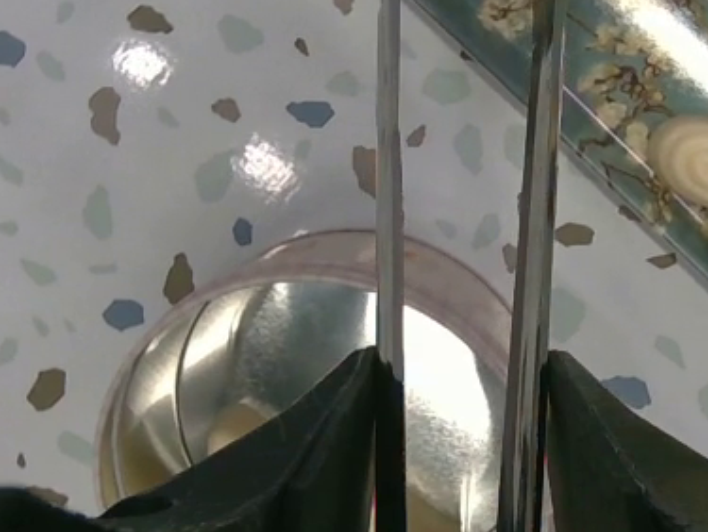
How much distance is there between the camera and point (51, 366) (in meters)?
0.300

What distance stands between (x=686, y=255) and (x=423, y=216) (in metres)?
0.091

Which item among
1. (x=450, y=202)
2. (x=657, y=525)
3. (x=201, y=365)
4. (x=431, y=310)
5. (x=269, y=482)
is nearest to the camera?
(x=657, y=525)

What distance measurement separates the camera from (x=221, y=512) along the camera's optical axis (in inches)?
2.87

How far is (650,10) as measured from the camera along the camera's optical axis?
22.2 centimetres

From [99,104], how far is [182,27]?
41mm

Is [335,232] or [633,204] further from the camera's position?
[335,232]

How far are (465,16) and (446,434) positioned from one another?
5.77 inches

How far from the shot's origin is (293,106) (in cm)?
25.9

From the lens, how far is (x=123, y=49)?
0.267 metres

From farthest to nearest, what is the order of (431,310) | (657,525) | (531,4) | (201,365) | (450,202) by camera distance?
(201,365)
(450,202)
(531,4)
(431,310)
(657,525)

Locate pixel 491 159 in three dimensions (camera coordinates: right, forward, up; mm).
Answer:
(47, 249, 36)

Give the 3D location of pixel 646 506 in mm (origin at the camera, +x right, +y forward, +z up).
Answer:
(29, 71, -24)

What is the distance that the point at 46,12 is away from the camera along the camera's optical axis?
0.270 metres

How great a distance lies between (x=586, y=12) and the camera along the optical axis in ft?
0.746

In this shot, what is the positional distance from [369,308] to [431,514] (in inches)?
3.09

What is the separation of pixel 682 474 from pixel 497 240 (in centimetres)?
17.7

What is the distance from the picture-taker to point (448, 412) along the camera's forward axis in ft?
0.883

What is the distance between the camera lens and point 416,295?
20.2 cm

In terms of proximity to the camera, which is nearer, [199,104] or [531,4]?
[531,4]

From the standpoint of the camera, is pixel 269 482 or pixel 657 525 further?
pixel 269 482

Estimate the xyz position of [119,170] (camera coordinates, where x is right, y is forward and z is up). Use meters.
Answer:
(-0.081, 0.277, 0.033)
